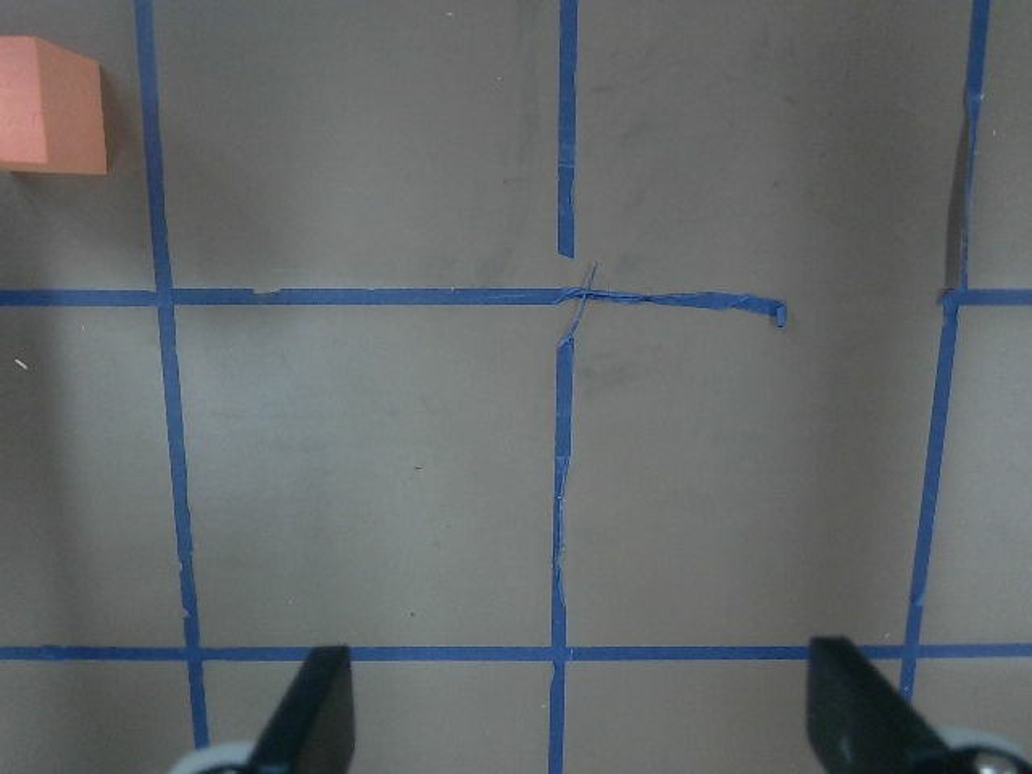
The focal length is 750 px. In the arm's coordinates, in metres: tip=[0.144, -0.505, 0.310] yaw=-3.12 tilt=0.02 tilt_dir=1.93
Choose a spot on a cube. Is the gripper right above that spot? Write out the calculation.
Cube: pixel (52, 116)
Where the gripper would land: (536, 415)
Offset right in the image ≈ -0.251 m
Offset up in the image ≈ 0.172 m
Image right, in the arm's axes = (cos(yaw), sin(yaw)) = (cos(-3.12), sin(-3.12)) = (-1.000, -0.022)
Image up, in the arm's axes = (-sin(yaw), cos(yaw)) = (0.022, -1.000)
Move = offset right × image right + offset up × image up = -0.251 × (-1.000, -0.022) + 0.172 × (0.022, -1.000) = (0.255, -0.166) m
New position = tip + move = (0.144, -0.505) + (0.255, -0.166) = (0.399, -0.671) m
Distance to move = √(0.255² + (-0.166)²) = 0.304 m
Lined up (within 0.02 m)? 0.304 ≥ 0.02, so no
